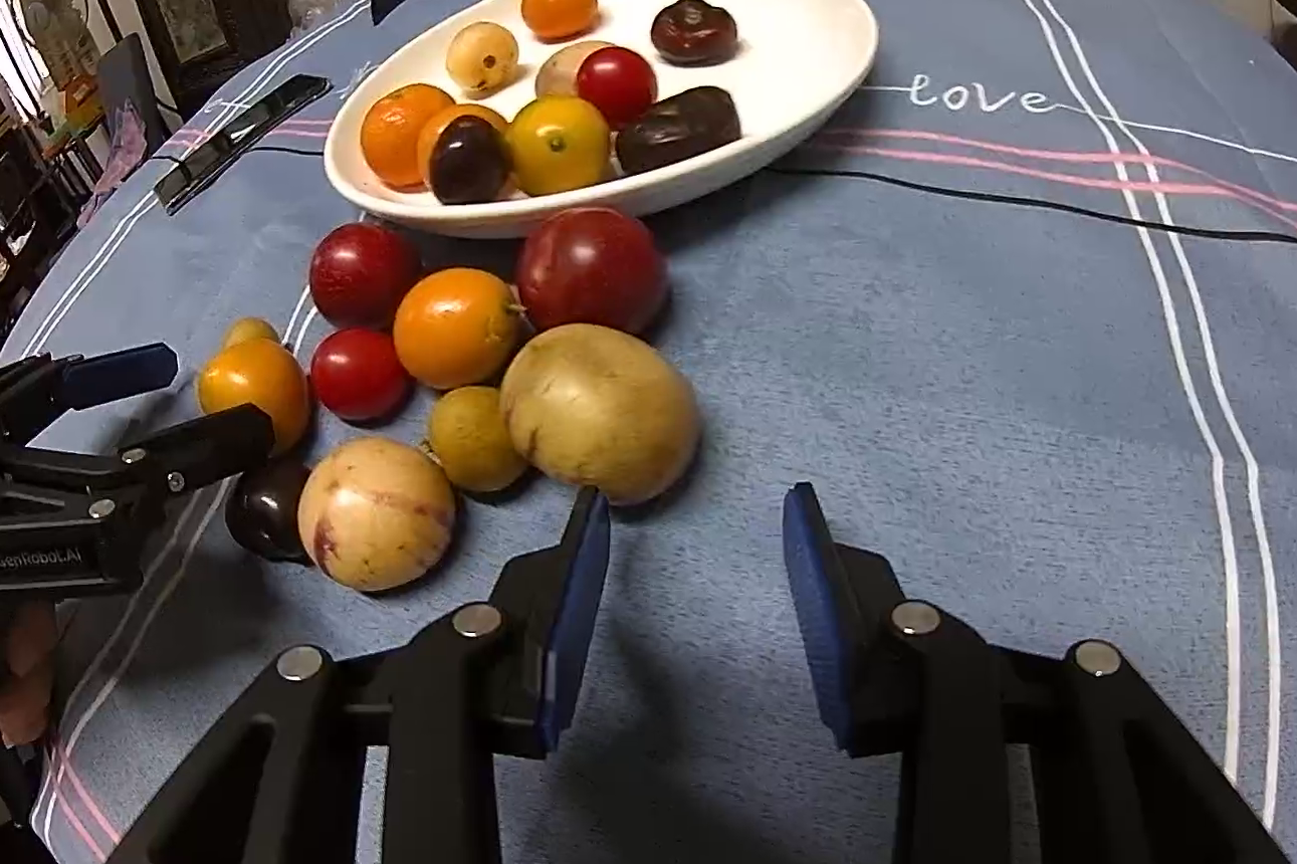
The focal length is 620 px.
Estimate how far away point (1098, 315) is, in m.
0.15
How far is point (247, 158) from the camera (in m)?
0.32
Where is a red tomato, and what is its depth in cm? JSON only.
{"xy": [618, 85], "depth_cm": 20.8}
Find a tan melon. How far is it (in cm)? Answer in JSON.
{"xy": [599, 409], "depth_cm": 12.3}
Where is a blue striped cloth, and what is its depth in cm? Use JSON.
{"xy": [957, 336], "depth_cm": 16.0}
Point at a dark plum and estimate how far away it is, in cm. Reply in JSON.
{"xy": [466, 159], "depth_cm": 17.3}
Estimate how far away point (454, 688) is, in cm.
6.1
